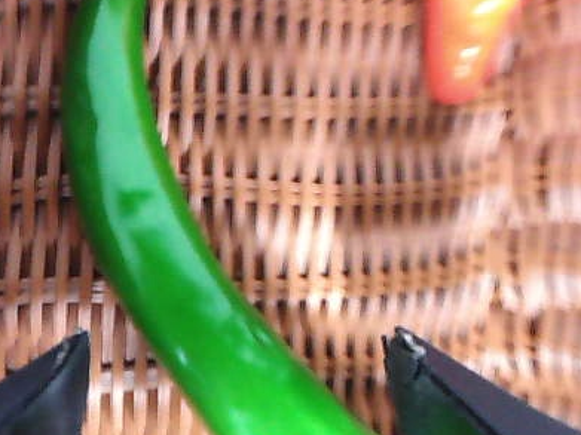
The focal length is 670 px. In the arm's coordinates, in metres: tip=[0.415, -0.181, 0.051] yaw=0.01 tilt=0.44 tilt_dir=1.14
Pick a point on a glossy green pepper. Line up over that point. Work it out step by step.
Glossy green pepper: pixel (201, 321)
Spot straight below the gripper: (239, 352)
Error right in the image ≈ -0.007 m
Error up in the image ≈ 0.006 m
Image right, in the arm's axes = (cos(yaw), sin(yaw)) = (cos(0.01), sin(0.01)) = (1.000, 0.010)
Image up, in the arm's axes = (-sin(yaw), cos(yaw)) = (-0.010, 1.000)
Move = error right × image right + error up × image up = -0.007 × (1.000, 0.010) + 0.006 × (-0.010, 1.000) = (-0.007, 0.006) m
New position = tip + move = (0.415, -0.181) + (-0.007, 0.006) = (0.408, -0.175) m
Length of the move = √((-0.007)² + 0.006²) = 0.009 m
Already lined up (within 0.02 m)? 0.009 < 0.02, so yes
